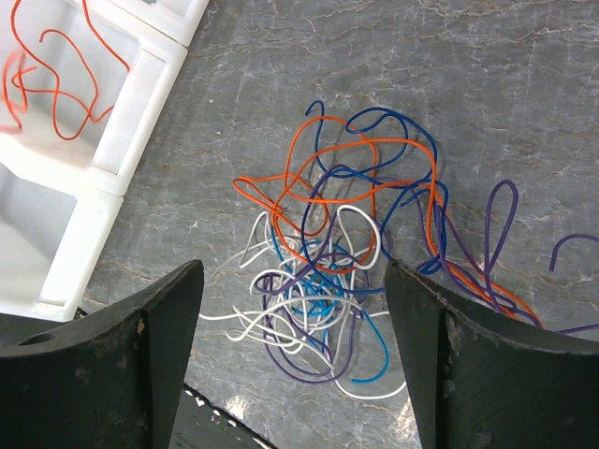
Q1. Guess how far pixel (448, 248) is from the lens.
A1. Pixel (448, 248) sits about 22.1 centimeters away.

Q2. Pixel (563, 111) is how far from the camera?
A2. It's about 19.8 centimeters away.

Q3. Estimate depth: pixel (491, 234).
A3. 21.2 centimeters from the camera.

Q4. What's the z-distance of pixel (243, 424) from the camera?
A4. It's about 27.6 centimeters away.

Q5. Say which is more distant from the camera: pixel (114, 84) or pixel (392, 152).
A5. Pixel (114, 84), it's more distant.

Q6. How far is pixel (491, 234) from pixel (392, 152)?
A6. It's about 7.6 centimeters.

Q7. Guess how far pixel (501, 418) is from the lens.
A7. Depth: 6.9 centimeters.

